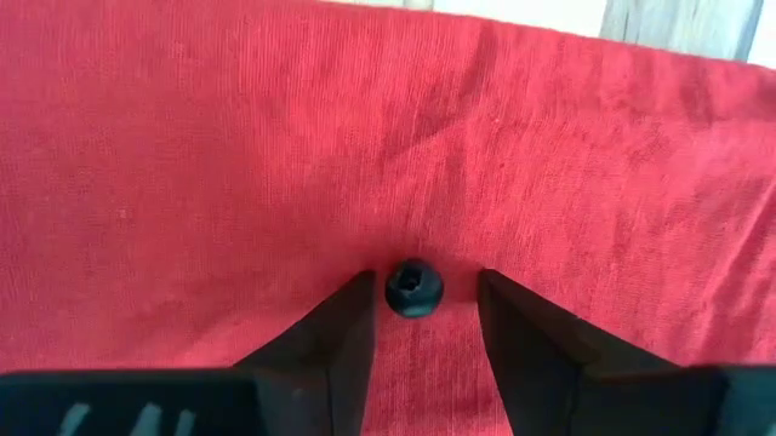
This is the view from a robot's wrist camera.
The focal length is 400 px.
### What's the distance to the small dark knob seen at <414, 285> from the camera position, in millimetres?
About 98 millimetres

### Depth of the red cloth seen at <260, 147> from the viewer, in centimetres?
About 8.9 centimetres

